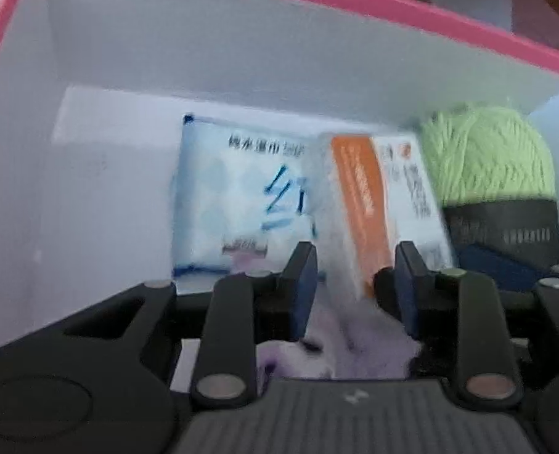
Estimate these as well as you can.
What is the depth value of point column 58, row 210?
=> Point column 58, row 210 sits about 8.3 inches away.
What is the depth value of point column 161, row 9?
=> Point column 161, row 9 sits about 6.7 inches away.
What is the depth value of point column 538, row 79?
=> Point column 538, row 79 sits about 8.3 inches away.
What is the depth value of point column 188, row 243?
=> Point column 188, row 243 sits about 8.4 inches away.
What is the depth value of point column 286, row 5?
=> Point column 286, row 5 sits about 6.7 inches away.
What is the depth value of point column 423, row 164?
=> Point column 423, row 164 sits about 8.6 inches away.
